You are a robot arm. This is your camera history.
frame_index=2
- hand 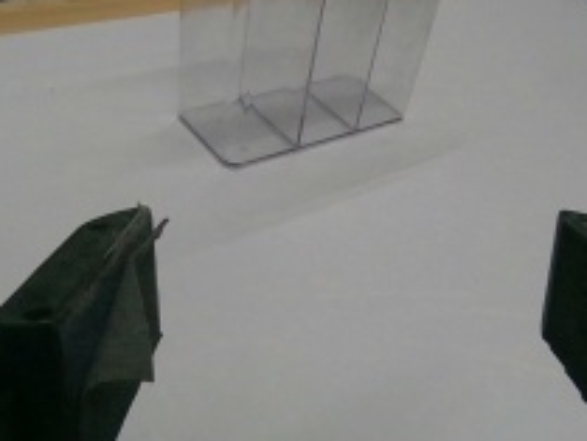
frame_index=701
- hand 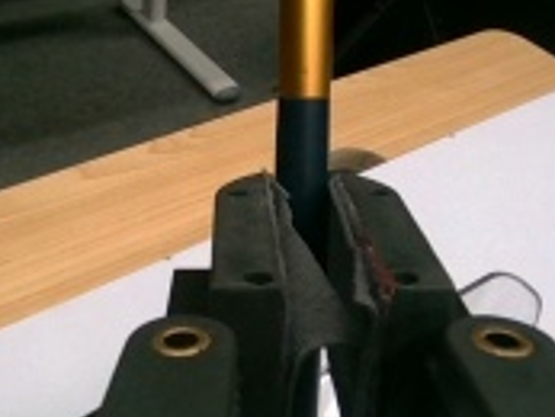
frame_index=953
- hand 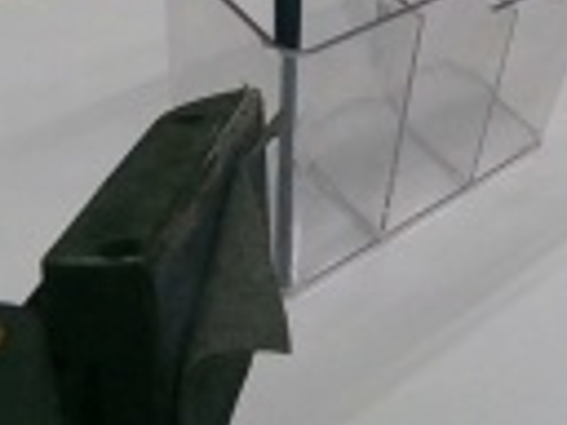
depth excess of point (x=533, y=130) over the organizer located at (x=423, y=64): 78mm.
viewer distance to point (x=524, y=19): 278mm.
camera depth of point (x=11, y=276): 307mm.
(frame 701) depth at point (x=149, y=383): 66mm.
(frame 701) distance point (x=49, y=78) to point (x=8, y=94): 109mm.
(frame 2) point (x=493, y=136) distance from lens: 375mm.
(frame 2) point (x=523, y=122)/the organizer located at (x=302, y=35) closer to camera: The organizer located at (x=302, y=35).
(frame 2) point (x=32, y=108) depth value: 325mm.
